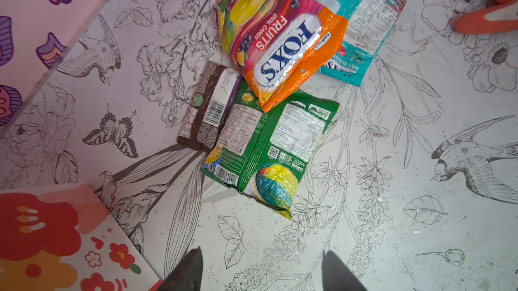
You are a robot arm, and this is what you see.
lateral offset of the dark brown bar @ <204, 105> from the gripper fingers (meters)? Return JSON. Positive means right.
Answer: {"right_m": -0.074}
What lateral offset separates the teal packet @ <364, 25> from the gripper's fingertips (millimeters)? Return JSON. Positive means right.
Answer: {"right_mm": 137}
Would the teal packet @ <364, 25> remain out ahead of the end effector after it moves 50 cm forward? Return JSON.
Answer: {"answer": false}
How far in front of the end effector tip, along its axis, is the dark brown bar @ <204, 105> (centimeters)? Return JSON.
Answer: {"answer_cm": 20.8}
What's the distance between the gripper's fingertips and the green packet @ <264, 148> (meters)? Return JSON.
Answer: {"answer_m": 0.161}
